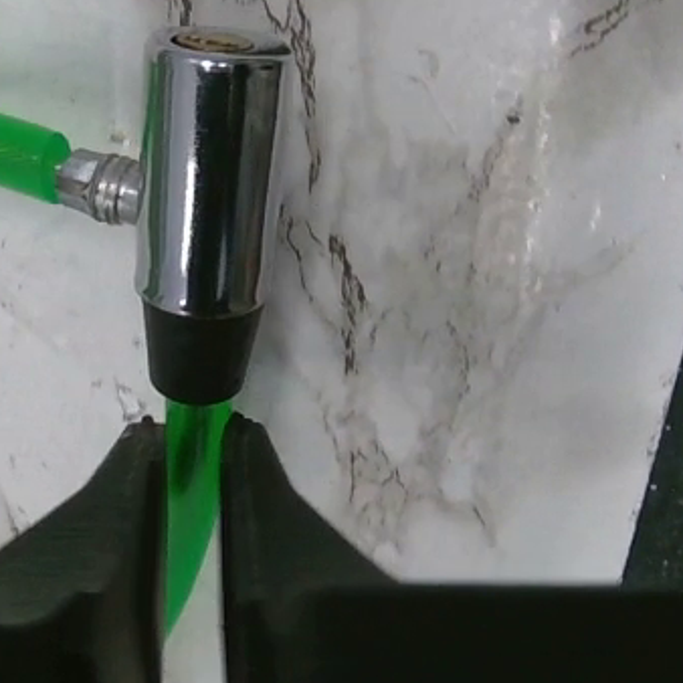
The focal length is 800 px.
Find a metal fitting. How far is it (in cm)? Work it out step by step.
Position in the image: (100, 186)
Opposite edges: (94, 217), (103, 155)
Size in pixels = √((103 - 94)² + (217 - 155)²) = 63 px
Actual size ≈ 1.1 cm
Distance from the camera = focal length × actual size / size in pixels = 800 × 1.1 / 63 = 14.0 cm
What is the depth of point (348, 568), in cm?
8.1
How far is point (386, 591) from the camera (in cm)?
3.5
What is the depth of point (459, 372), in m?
0.165
